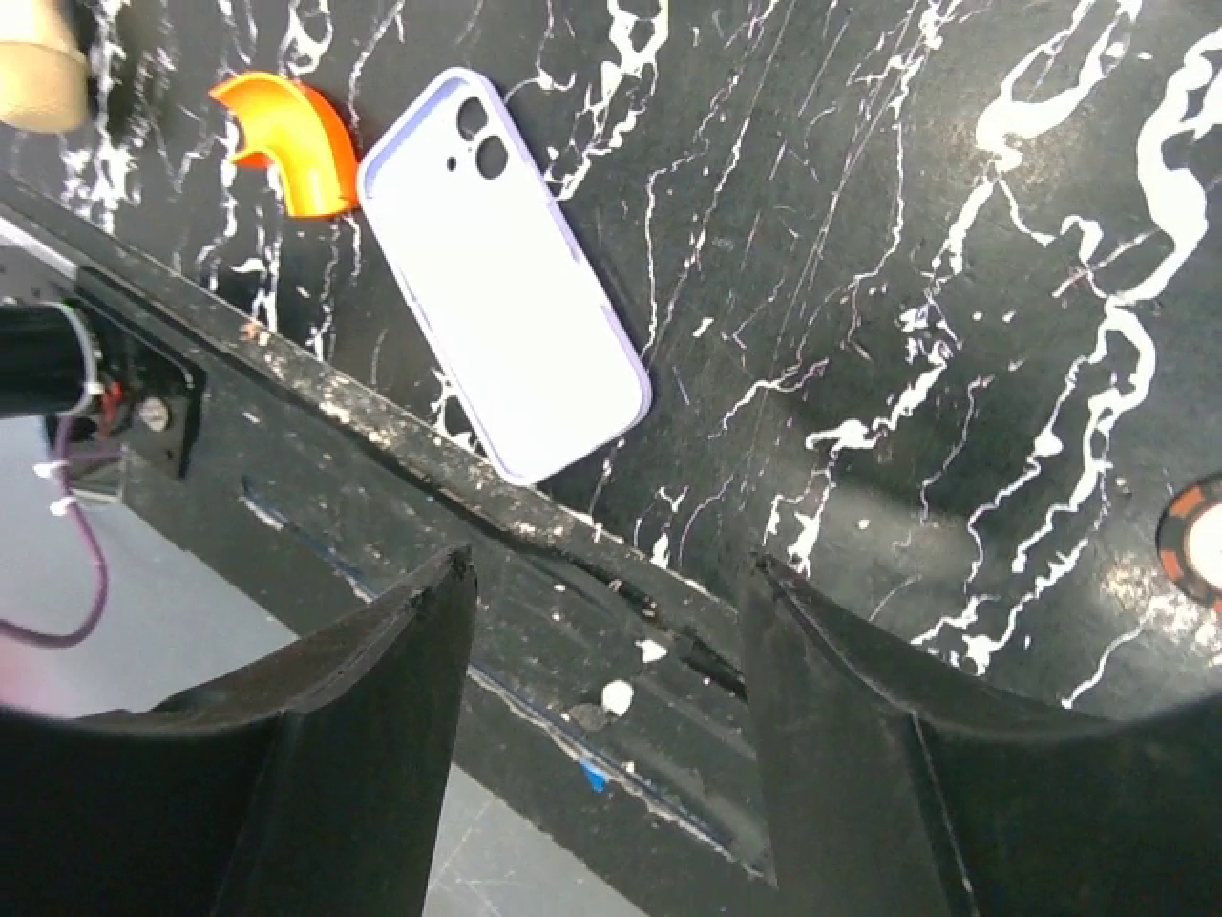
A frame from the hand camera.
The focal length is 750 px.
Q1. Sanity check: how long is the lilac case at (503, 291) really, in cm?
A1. It measures roughly 15.3 cm.

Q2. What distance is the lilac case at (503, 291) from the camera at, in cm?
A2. Around 29.6 cm.

